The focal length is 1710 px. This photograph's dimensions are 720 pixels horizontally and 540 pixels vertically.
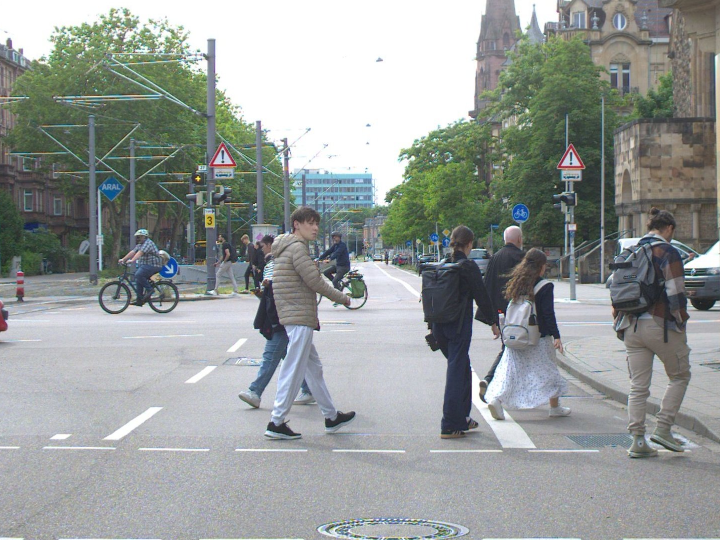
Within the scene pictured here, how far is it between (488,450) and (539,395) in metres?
2.47

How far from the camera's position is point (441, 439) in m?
13.5

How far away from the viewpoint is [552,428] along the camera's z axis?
1434 cm

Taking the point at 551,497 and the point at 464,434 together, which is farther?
the point at 464,434

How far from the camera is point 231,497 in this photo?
10.1 meters

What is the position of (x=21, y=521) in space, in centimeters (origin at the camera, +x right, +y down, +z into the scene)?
(-180, 134, 917)

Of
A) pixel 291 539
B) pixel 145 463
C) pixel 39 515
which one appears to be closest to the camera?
pixel 291 539

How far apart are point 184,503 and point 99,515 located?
653mm

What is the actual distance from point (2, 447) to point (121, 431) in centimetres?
143

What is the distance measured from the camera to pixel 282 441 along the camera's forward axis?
43.6 ft

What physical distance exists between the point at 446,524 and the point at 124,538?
1715 millimetres

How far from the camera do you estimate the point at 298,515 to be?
9.39 m

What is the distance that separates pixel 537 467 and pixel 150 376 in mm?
8947

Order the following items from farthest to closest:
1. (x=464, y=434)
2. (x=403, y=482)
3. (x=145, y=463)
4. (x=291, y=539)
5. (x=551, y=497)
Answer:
1. (x=464, y=434)
2. (x=145, y=463)
3. (x=403, y=482)
4. (x=551, y=497)
5. (x=291, y=539)

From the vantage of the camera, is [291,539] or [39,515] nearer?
[291,539]

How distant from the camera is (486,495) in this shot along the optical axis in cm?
1025

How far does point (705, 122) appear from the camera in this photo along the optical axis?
71.8 metres

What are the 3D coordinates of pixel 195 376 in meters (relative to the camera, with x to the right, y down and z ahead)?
(-1.92, 1.24, 19.99)

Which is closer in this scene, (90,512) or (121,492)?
(90,512)

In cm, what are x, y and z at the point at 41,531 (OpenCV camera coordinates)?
(-163, 134, 882)

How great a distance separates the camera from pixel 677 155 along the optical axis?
71942 mm

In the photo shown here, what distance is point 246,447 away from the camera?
12.9m

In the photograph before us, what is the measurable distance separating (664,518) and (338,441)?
436 cm
